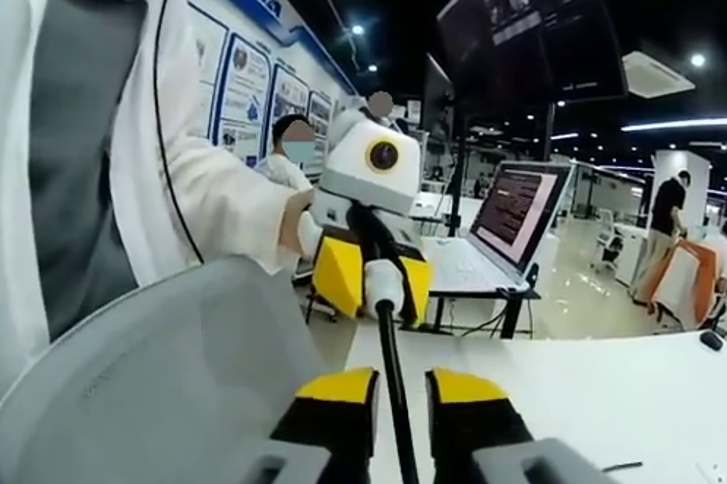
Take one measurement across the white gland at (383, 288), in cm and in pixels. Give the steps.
Actual span ≈ 1.8 cm
Opposite edges: (365, 290), (403, 287)
Span in pixels = √((403 − 365)² + (290 − 287)²) = 38 px
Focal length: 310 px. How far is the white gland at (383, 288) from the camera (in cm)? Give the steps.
Depth = focal length × actual span / span in pixels = 310 × 1.8 / 38 = 14.7 cm
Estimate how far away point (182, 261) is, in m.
0.257
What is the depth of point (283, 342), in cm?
34.4
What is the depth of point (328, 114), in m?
3.761
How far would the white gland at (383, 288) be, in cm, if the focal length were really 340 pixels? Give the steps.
Depth = focal length × actual span / span in pixels = 340 × 1.8 / 38 = 16.1 cm
